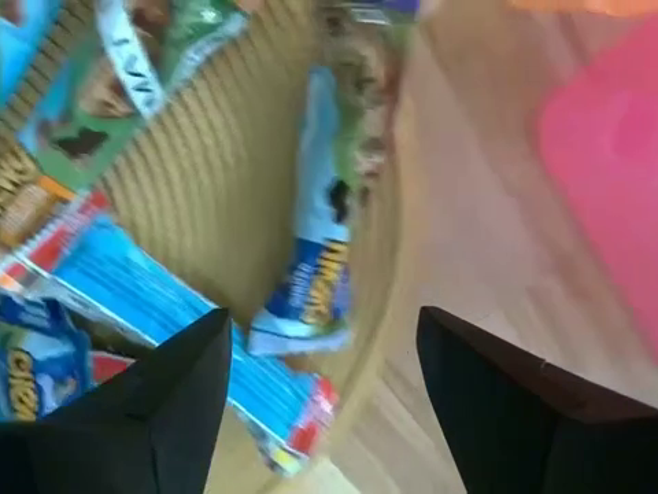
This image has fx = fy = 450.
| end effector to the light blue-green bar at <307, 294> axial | 4.6 centimetres. |
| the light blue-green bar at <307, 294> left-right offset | Left 0.2 centimetres. |
